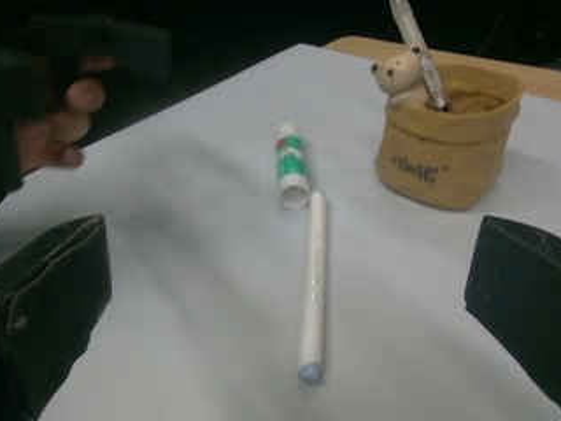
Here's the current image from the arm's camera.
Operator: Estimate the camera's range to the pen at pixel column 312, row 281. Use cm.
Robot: 23.7 cm
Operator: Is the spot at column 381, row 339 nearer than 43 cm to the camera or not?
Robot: yep
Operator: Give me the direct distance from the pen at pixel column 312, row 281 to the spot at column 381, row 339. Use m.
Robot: 0.050 m
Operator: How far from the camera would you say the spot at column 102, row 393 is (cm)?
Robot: 21.1 cm
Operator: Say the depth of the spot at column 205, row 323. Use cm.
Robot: 23.6 cm
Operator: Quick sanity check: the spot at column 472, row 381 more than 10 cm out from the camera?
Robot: yep
